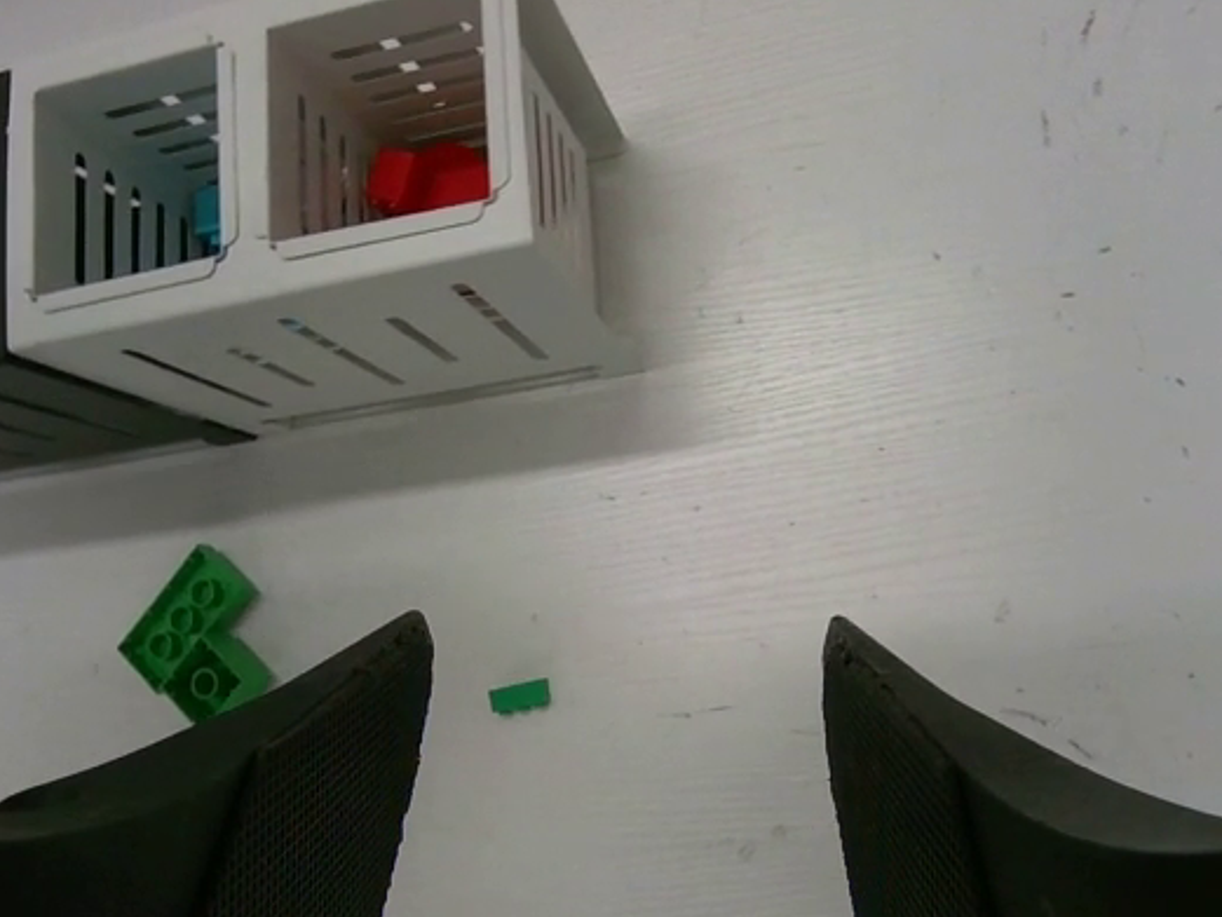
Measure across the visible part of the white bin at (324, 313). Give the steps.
Real size ≈ 23.3 cm
Opposite edges: (12, 250), (621, 147)
Size in the image = sqrt((621 - 12)^2 + (250 - 147)^2) = 618 px
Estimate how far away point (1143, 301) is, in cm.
34.6
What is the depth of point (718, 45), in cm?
39.7
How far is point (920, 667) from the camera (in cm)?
35.1
